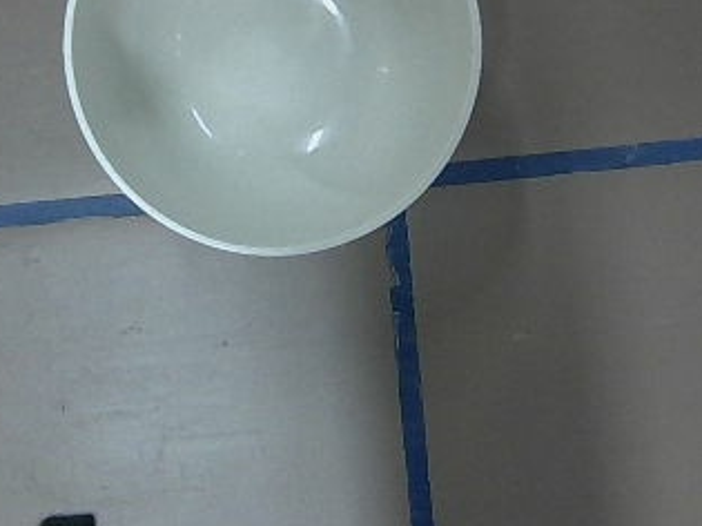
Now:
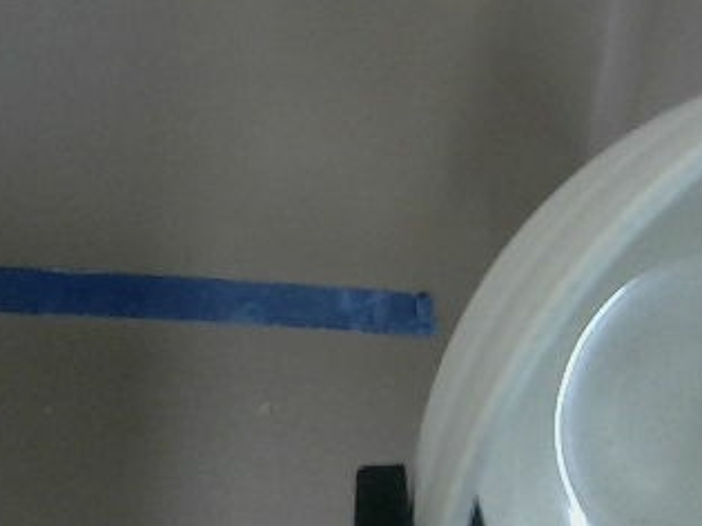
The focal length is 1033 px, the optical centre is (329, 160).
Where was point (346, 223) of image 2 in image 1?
out of view
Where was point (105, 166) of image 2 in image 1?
[691, 84]
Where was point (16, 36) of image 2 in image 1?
[641, 31]
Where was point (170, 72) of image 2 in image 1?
out of view
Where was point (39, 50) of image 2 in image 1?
[652, 35]
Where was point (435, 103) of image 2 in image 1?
out of view
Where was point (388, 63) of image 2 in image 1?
out of view
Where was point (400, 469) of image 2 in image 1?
on the gripper
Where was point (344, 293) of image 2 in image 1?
out of view
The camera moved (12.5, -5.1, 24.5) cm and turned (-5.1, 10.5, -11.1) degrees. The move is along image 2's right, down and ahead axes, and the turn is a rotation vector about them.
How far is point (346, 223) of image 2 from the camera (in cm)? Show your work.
In image 1: out of view, so can't triangulate
Estimated depth ≈ 22.4 cm
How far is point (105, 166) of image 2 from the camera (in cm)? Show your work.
In image 1: (691, 84)
Lens distortion: small
Corrected for the turn = (691, 84) rotated by (5.1, -10.5, 11.1) degrees = (508, 48)
Shift in x = 508 - 105 = 403 px
Pixels from centre = 508 - 329 = 179 px
Depth = (focal length * move right - pixels from centre * move ahead) / shift = (1033 * 12.5 - 179 * 24.5) / 403 = (12912.5 - 4385.5) / 403 = 8527 / 403 = 21.2 cm
